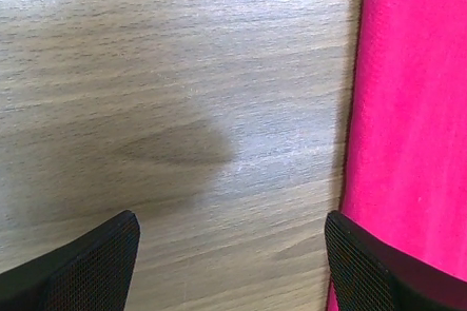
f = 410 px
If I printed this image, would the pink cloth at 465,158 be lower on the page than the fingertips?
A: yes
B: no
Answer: B
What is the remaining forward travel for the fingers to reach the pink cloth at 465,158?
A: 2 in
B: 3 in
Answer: B
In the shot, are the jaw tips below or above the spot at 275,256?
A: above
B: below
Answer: A
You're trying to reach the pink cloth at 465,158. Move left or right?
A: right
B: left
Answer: A
